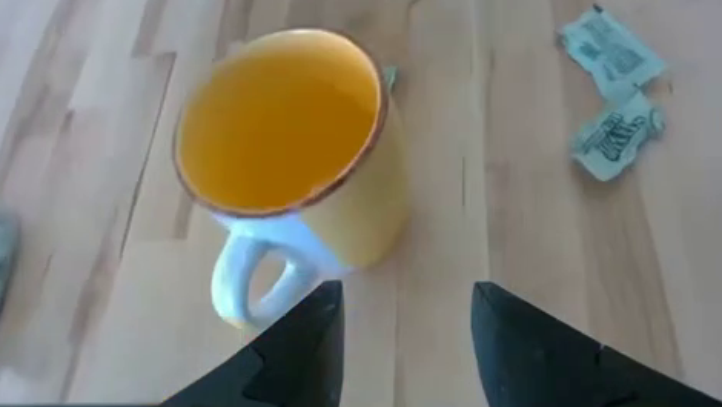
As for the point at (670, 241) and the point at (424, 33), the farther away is the point at (424, 33).
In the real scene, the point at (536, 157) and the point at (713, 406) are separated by 21.9cm, point to point.
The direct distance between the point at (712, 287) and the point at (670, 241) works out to 2.6cm.
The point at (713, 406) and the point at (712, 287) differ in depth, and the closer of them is the point at (713, 406).
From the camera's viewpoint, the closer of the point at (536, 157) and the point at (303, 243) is the point at (303, 243).
